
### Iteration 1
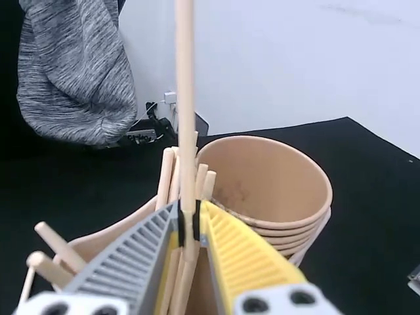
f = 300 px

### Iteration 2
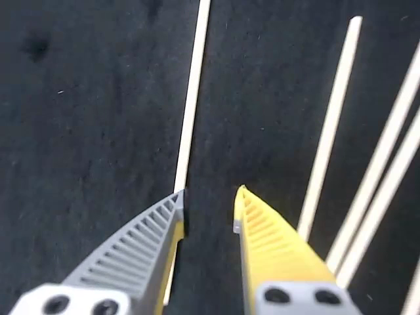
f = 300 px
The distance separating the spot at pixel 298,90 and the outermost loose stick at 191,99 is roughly 5.7 centimetres.
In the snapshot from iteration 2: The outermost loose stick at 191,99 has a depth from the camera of 16.6 centimetres.
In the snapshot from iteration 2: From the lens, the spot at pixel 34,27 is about 17.7 centimetres away.
